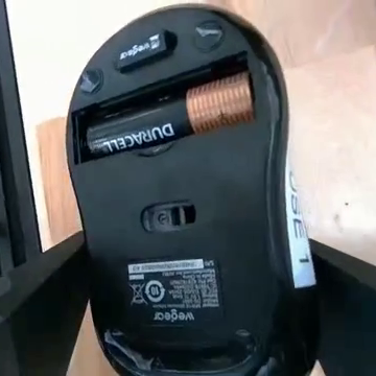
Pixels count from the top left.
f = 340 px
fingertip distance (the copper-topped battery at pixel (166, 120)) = 4.6 centimeters
